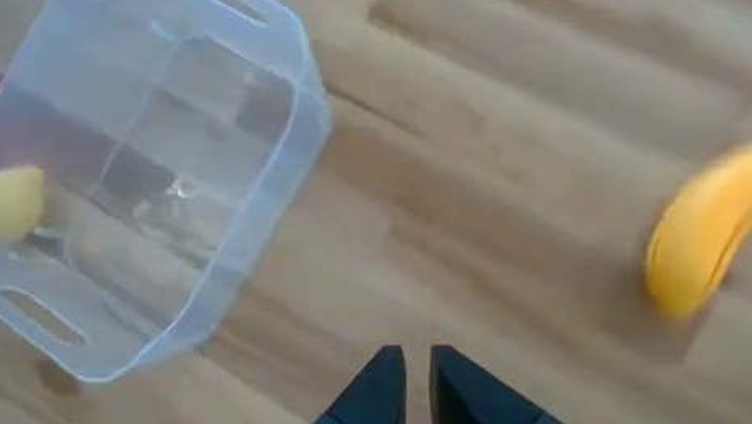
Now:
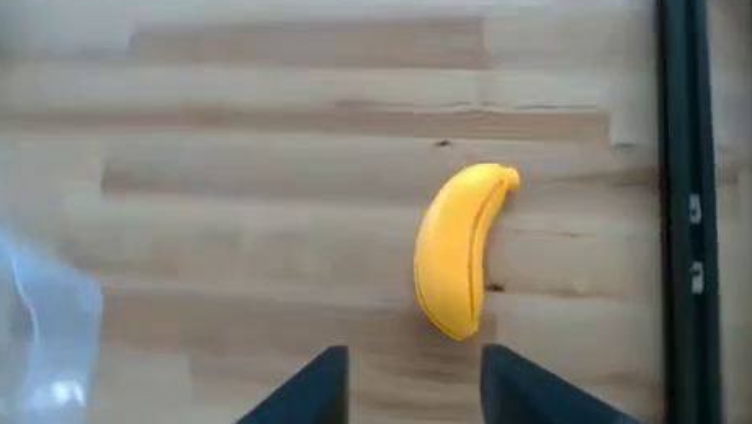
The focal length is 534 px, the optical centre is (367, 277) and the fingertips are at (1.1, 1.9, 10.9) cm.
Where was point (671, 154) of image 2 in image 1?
out of view
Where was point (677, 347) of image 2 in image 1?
out of view
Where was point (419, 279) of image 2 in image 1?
[660, 239]
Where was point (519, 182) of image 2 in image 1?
out of view
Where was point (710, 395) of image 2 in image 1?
out of view
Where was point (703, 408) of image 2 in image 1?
out of view
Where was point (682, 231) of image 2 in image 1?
out of view
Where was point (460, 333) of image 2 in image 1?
[678, 308]
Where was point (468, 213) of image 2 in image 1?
[746, 201]
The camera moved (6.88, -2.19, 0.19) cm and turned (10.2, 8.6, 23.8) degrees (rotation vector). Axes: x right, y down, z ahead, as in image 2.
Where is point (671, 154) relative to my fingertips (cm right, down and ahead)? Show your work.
Same point in image 1: out of view, so can't triangulate
Depth by eye ≈ 29.4 cm
Right of the camera ≈ 16.9 cm
Down from the camera ≈ -6.8 cm
From the fingertips = (right, down, depth) − fingertips = (16.9, -6.8, 29.4) − (1.1, 1.9, 10.9) = (15.8, -8.7, 18.5) cm
Between the fingers? no
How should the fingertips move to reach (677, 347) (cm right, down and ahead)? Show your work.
Same point in image 1: out of view, so can't triangulate
Depth by eye ≈ 27.4 cm
Right of the camera ≈ 16.1 cm
Down from the camera ≈ 3.6 cm
From the fingertips = (right, down, depth) − fingertips = (16.1, 3.6, 27.4) − (1.1, 1.9, 10.9) = (15.0, 1.7, 16.5) cm
Between the fingers? no
